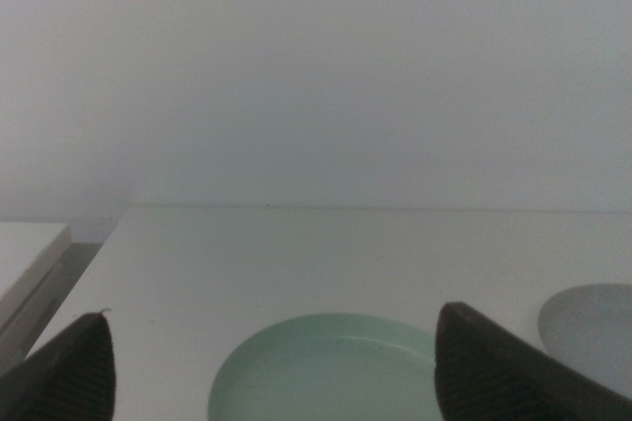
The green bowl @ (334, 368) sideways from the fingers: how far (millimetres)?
Right 52 mm.
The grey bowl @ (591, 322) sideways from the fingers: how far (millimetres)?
Right 267 mm.
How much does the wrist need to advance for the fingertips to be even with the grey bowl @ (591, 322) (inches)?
11 in.
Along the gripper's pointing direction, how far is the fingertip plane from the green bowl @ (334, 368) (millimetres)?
216 mm.
